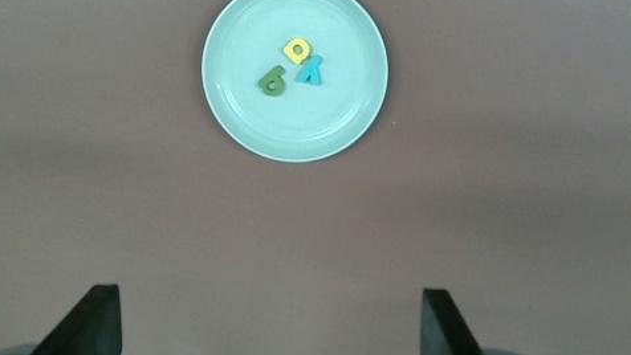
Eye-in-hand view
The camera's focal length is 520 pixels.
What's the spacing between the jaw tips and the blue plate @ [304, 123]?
16.6 in
